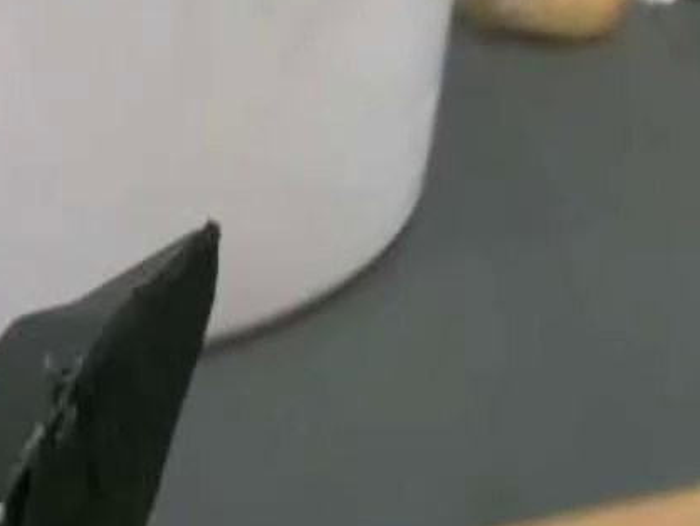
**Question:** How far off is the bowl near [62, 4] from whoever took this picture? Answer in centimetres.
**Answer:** 16.9 centimetres.

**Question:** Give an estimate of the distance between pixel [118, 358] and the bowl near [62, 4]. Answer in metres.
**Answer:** 0.087 metres.

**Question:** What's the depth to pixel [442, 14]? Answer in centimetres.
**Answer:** 23.7 centimetres.

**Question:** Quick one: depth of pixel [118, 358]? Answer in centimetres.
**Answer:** 10.1 centimetres.

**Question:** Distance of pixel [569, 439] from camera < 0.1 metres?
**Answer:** No.

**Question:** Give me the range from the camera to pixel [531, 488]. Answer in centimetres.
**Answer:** 18.2 centimetres.

